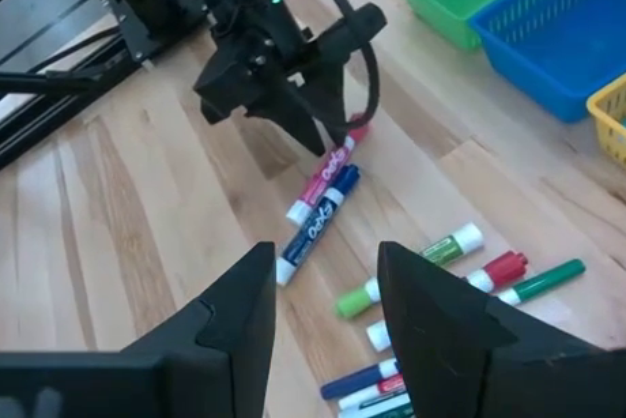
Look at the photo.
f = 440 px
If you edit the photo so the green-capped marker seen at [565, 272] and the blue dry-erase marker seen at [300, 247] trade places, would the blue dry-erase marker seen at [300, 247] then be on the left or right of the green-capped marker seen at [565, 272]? Right.
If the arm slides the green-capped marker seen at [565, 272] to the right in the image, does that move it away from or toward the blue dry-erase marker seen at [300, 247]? Away from.
